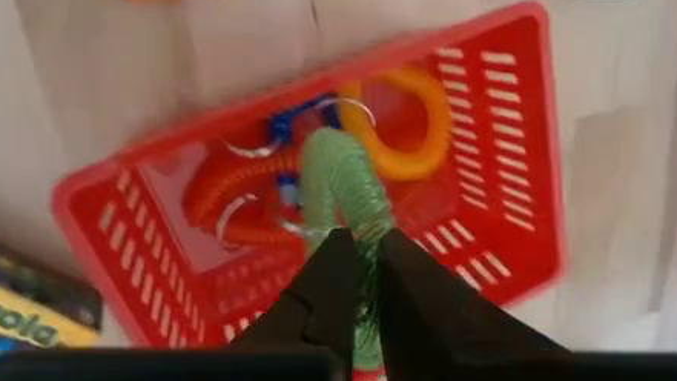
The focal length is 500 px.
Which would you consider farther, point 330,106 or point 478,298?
point 330,106

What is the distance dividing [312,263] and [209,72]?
0.116m

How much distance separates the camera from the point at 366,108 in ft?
0.660

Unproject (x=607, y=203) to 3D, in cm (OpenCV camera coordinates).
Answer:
(15.1, 0.7, 28.4)

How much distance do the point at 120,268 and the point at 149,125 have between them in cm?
5.8

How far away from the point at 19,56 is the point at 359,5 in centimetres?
12.0

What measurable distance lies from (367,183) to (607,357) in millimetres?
79

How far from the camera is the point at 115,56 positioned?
0.544ft

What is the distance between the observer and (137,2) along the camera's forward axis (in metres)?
0.161

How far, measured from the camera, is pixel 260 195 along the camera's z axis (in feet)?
0.648

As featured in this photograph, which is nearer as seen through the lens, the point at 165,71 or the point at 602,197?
the point at 165,71

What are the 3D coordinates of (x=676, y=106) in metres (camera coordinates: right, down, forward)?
(0.185, -0.046, 0.274)

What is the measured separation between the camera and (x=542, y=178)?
184 millimetres

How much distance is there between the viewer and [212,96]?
183 mm

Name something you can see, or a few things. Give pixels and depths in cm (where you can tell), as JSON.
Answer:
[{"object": "green loop band", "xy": [352, 191]}, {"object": "tray", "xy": [498, 175], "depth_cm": 20.4}]

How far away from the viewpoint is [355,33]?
0.193 meters

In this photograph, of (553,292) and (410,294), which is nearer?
(410,294)

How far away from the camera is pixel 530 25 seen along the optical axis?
6.06 inches
